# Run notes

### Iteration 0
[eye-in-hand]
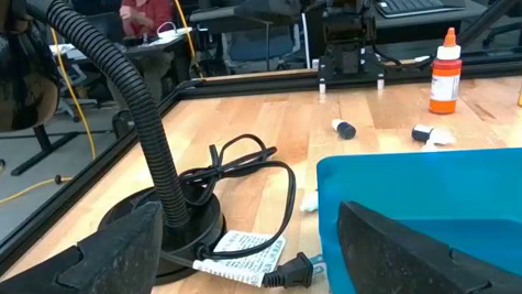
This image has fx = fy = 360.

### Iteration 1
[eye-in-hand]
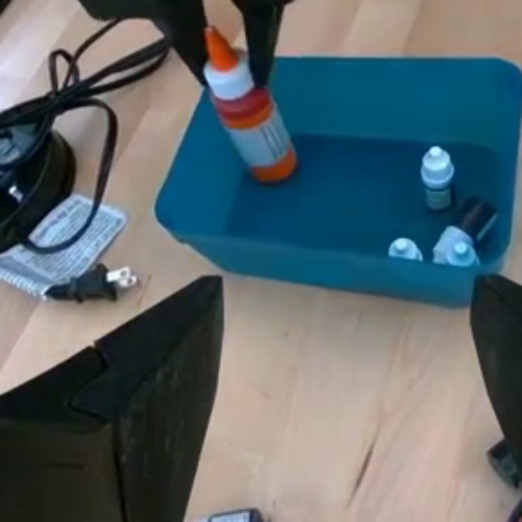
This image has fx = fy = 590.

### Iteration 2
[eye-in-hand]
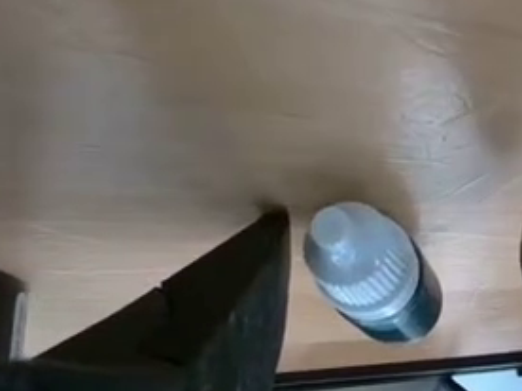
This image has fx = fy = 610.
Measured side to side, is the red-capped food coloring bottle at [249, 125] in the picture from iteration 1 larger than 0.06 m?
No
